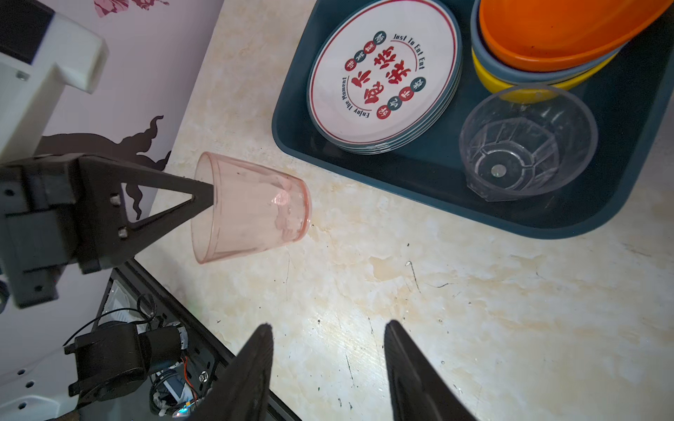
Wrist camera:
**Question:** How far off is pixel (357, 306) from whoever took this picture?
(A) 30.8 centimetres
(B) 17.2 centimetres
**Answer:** (A) 30.8 centimetres

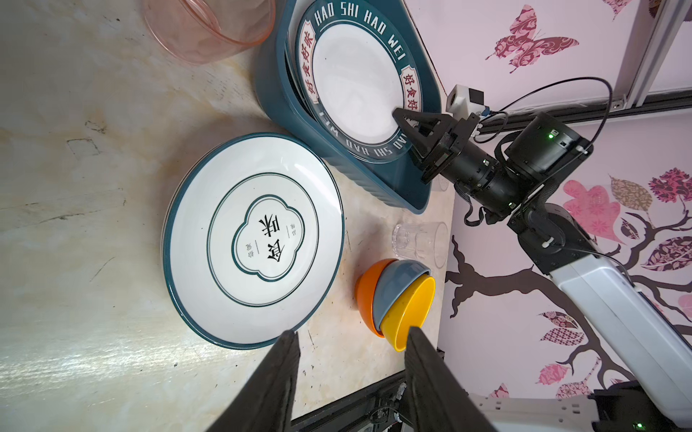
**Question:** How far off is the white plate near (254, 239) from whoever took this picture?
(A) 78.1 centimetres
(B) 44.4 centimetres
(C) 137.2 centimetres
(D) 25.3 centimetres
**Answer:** (D) 25.3 centimetres

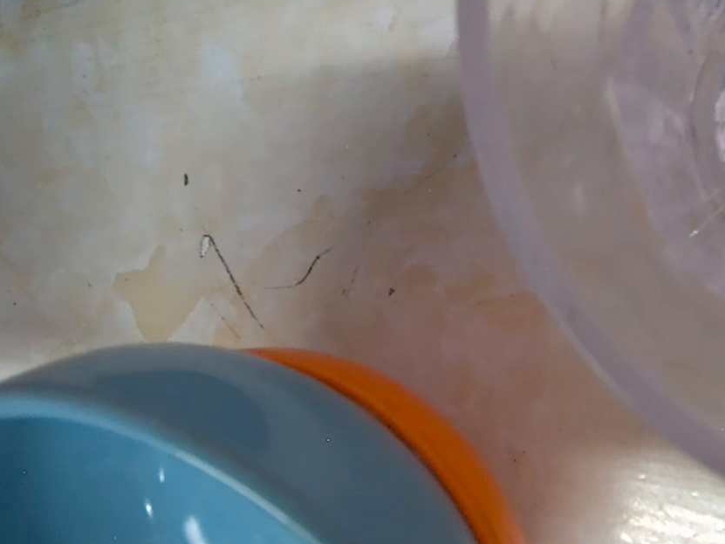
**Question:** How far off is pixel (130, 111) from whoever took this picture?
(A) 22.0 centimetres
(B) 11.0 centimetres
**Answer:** (A) 22.0 centimetres

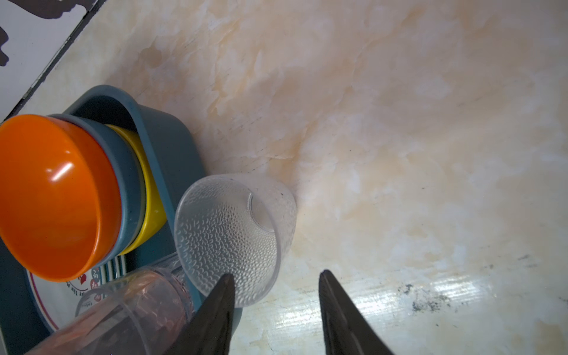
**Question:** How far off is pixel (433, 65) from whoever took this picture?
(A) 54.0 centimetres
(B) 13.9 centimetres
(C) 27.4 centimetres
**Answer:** (B) 13.9 centimetres

